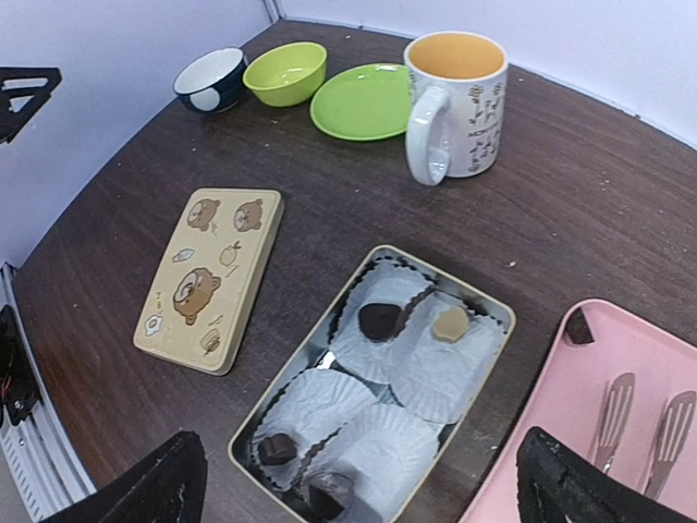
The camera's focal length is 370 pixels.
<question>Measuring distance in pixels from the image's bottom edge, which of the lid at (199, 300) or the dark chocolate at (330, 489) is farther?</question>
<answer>The lid.</answer>
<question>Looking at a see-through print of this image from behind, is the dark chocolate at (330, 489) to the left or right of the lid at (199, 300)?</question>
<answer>Left.</answer>
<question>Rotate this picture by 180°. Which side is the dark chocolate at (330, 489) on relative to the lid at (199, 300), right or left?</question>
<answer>Left.</answer>
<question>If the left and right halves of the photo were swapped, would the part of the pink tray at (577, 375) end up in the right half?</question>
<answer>No.</answer>
